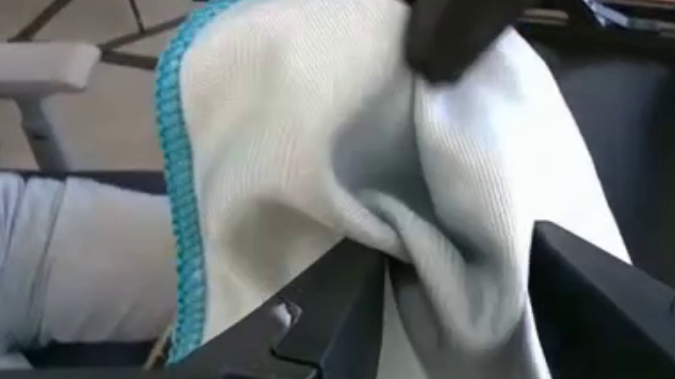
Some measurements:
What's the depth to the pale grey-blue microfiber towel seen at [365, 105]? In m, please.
The depth is 0.097 metres.
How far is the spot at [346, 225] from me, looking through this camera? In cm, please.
Close to 9.5 centimetres.
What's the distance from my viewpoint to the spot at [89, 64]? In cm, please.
I'd say 98.3 centimetres.
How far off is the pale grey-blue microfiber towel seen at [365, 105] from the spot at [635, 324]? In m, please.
About 0.054 metres apart.
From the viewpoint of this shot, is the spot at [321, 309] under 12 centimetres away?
yes
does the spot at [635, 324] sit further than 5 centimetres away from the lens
yes
